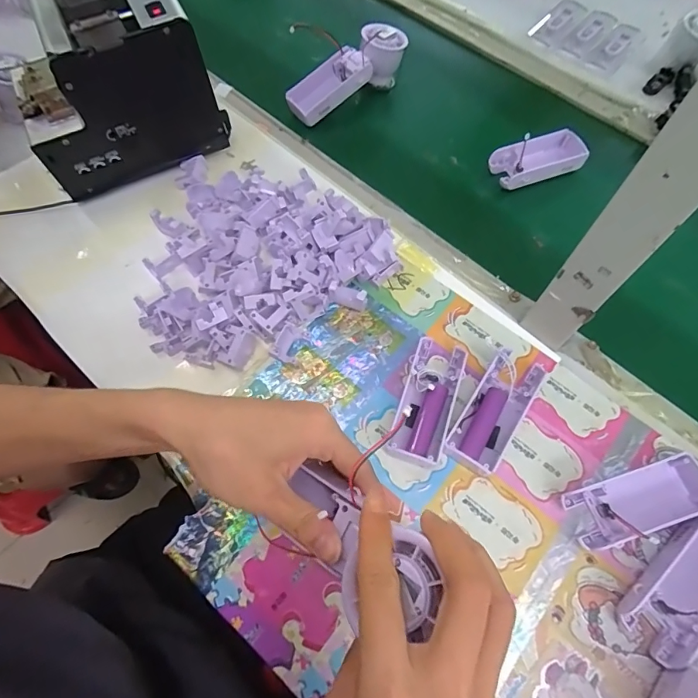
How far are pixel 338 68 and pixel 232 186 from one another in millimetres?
220

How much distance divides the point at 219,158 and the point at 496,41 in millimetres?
429

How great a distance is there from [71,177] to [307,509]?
0.43 meters

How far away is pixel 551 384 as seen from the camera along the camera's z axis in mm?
397

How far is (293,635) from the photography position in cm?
33.1

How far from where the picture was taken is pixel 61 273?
18.19 inches

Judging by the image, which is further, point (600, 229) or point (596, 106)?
point (596, 106)

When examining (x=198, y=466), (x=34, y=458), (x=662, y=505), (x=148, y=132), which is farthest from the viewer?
(x=148, y=132)

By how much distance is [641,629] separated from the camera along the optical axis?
327 mm

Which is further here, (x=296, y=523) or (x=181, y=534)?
(x=181, y=534)

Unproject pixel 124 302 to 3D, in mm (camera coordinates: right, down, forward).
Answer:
(-234, -49, 464)

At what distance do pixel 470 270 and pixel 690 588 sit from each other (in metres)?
0.32

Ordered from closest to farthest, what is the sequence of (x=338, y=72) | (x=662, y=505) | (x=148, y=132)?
(x=662, y=505) < (x=148, y=132) < (x=338, y=72)

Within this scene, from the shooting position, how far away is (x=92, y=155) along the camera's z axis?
0.45m

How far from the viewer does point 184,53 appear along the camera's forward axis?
0.42 meters

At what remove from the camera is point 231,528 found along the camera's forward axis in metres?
0.36

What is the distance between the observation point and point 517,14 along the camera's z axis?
0.66 meters

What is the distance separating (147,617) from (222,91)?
2.006 ft

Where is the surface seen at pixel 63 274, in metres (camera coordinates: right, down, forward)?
(-0.297, -0.078, 0.463)

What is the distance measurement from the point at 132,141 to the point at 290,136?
0.18 m

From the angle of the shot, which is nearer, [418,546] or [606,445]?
[418,546]

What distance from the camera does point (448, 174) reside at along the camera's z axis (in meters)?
0.54

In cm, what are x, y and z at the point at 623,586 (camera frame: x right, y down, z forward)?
(20.8, 17.9, 33.6)
